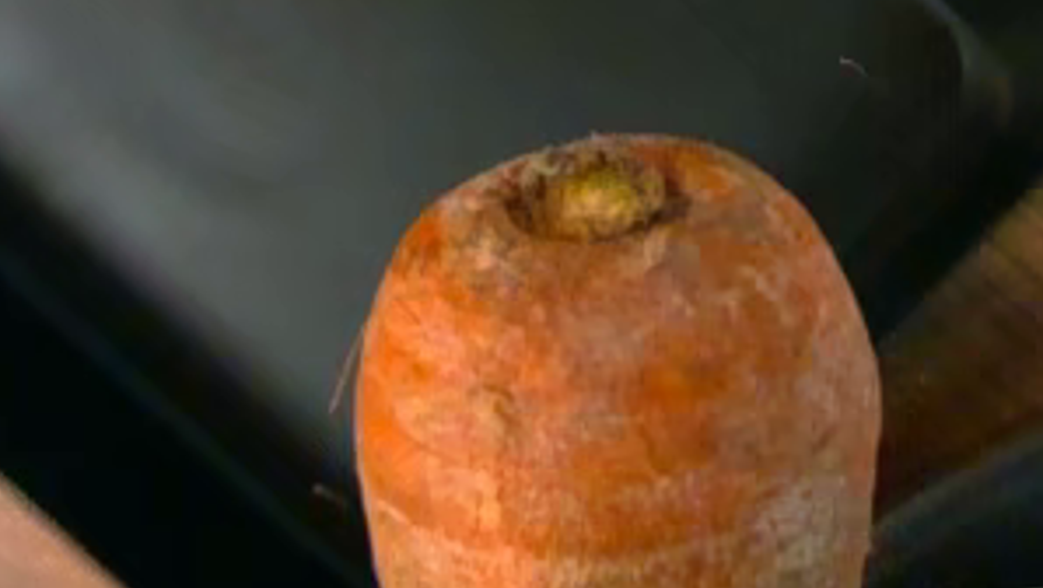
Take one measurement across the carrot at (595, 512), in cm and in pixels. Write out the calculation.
Real size ≈ 3.1 cm
Endpoints: (369, 512), (866, 512)
Apparent size = 866 - 369 = 497 px
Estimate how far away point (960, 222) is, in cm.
22.6
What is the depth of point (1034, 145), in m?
0.224
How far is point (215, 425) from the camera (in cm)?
23.5
